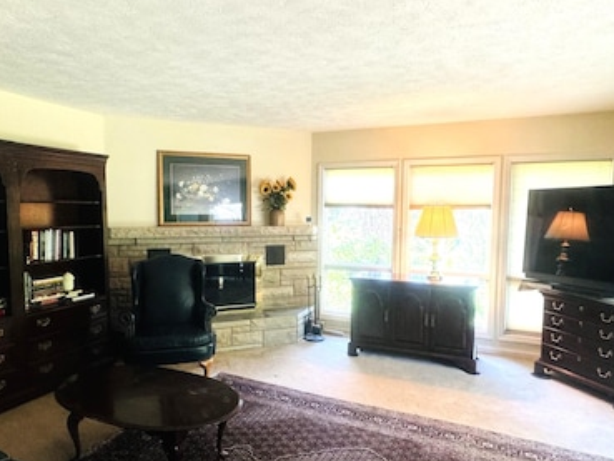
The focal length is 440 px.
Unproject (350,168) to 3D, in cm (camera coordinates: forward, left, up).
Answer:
(515, -49, 71)

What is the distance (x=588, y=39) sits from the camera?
2.42 metres

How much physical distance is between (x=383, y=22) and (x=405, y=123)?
8.56ft

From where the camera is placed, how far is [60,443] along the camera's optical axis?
2635 mm

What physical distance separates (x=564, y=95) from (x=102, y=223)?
4080mm

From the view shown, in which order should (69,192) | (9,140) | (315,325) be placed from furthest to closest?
(315,325) > (69,192) > (9,140)

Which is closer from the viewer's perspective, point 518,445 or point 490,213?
point 518,445

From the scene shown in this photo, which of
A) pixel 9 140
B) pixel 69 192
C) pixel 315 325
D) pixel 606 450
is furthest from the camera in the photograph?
pixel 315 325

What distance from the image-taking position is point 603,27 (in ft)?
7.44

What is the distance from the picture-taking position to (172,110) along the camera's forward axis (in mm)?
4083

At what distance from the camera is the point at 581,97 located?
3651 mm

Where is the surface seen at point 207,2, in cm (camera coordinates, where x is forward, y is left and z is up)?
(195, 45, 102)

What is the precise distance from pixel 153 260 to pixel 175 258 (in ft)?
0.65

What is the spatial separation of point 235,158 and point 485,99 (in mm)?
2538

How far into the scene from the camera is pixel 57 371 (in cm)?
344

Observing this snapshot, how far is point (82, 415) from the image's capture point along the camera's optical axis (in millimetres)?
2235

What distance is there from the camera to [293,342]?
15.6ft

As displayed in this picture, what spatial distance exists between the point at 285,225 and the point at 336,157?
3.29 feet

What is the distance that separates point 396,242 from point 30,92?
12.3ft

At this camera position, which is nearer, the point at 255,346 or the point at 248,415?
the point at 248,415

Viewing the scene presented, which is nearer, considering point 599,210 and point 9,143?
point 9,143

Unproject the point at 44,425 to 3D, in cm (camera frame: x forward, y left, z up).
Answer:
(285, 180, -133)
